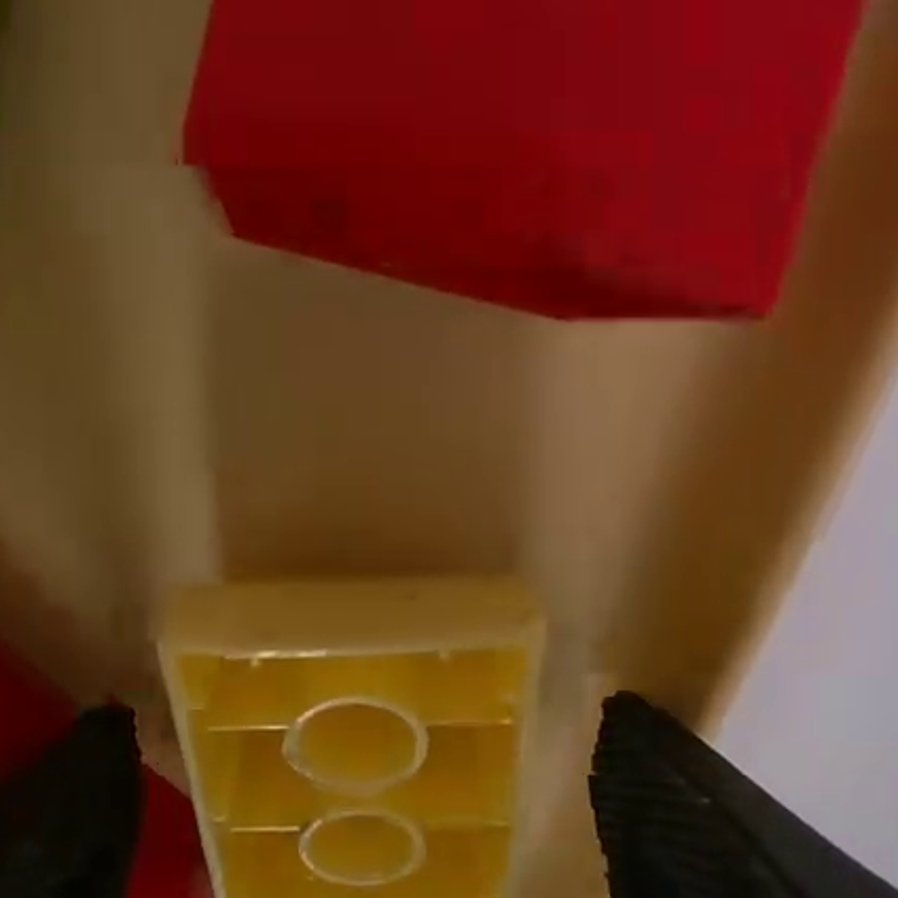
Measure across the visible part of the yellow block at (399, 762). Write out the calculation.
Actual size ≈ 3.7 cm
Edges: (187, 762), (522, 762)
Apparent size = 522 - 187 = 335 px
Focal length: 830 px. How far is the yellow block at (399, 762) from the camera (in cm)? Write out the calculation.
Depth = focal length · actual size / apparent size = 830 · 3.7 / 335 = 9.2 cm
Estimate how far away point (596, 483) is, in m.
0.089
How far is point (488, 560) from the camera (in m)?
0.095
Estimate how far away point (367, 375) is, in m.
0.083
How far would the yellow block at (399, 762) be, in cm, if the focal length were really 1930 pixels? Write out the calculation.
Depth = focal length · actual size / apparent size = 1930 · 3.7 / 335 = 21.3 cm
